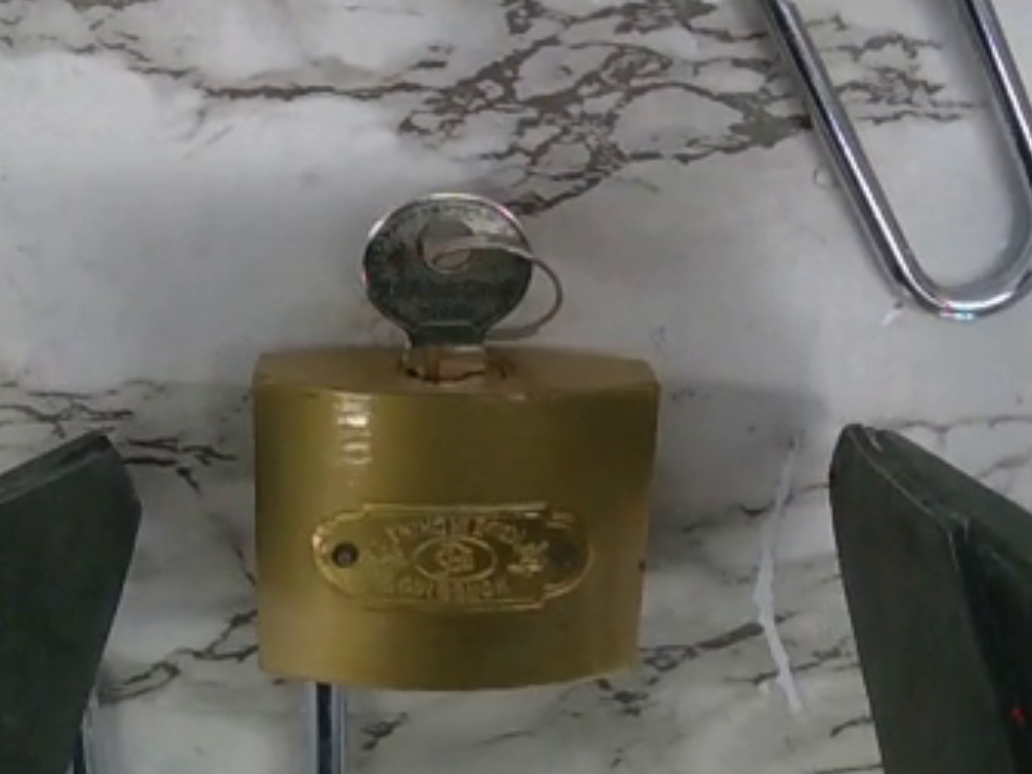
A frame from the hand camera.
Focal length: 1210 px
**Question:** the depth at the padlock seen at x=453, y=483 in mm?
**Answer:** Close to 135 millimetres.

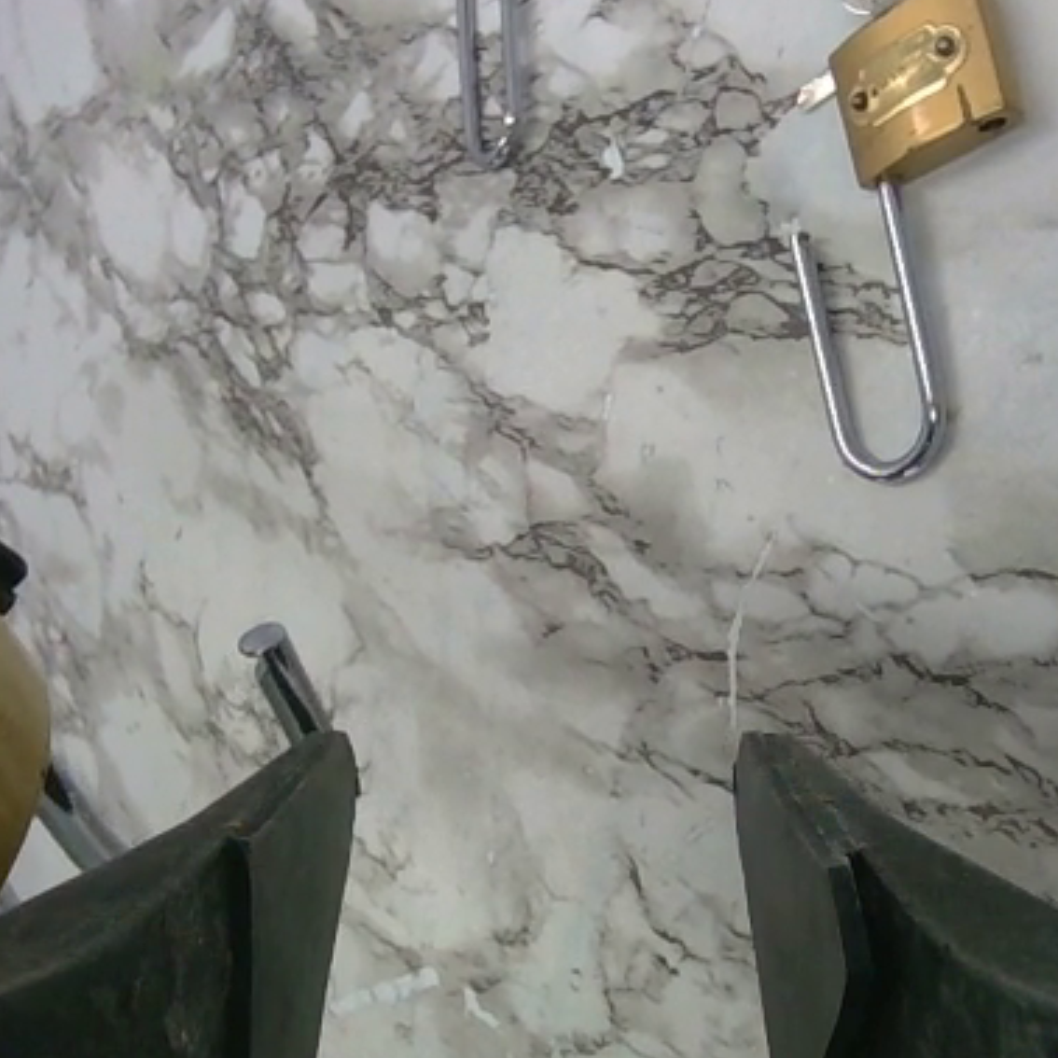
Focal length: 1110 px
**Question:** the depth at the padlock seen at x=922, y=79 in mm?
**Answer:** Close to 188 millimetres.

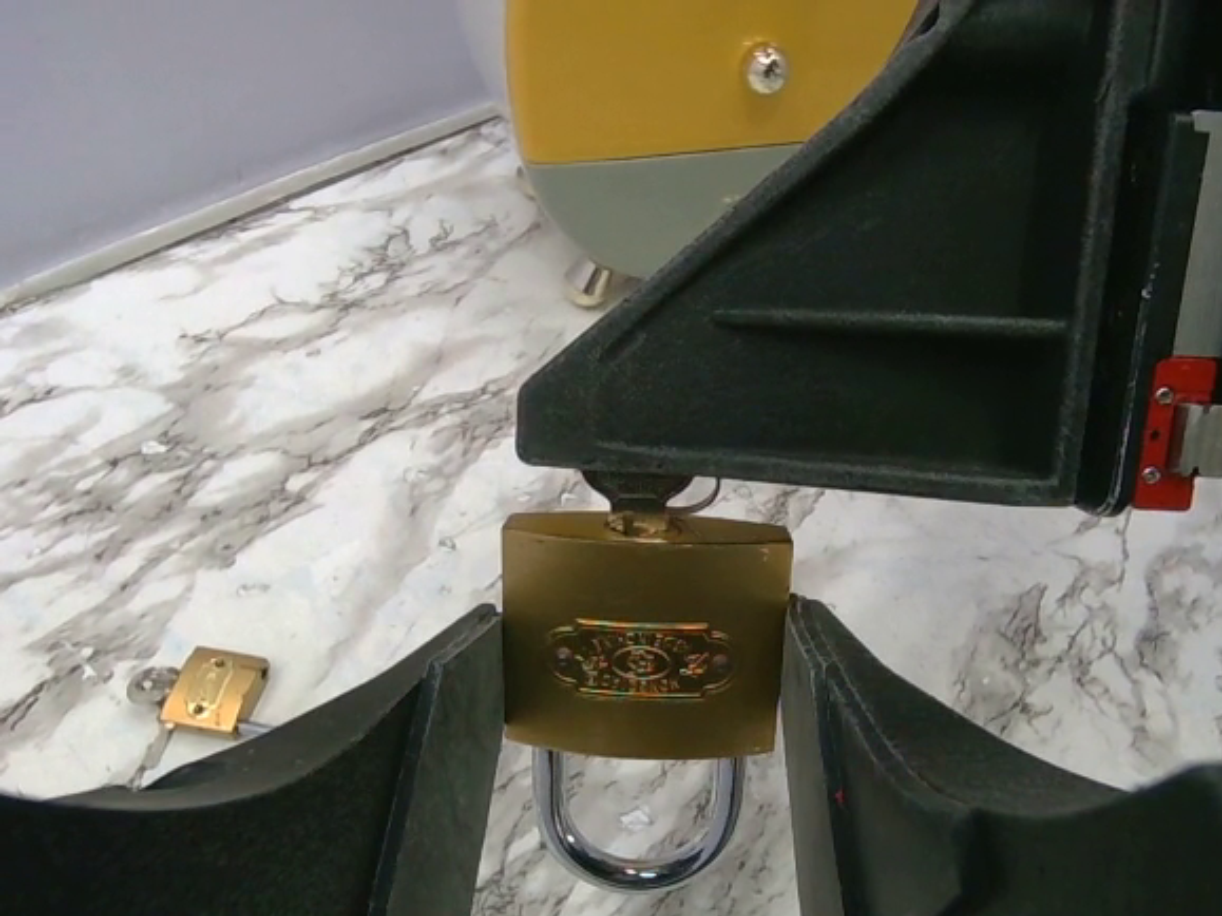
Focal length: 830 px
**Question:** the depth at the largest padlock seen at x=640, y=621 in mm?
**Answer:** Close to 132 millimetres.

